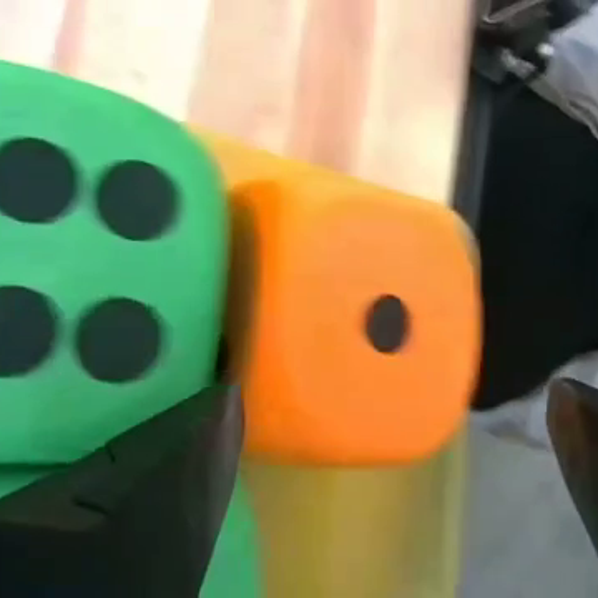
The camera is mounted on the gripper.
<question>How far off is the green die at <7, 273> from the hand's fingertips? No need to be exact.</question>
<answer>8 cm</answer>
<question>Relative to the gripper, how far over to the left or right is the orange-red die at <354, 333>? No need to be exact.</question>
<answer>1 cm to the left</answer>
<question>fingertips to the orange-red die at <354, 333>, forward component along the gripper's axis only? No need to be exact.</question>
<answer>4 cm</answer>
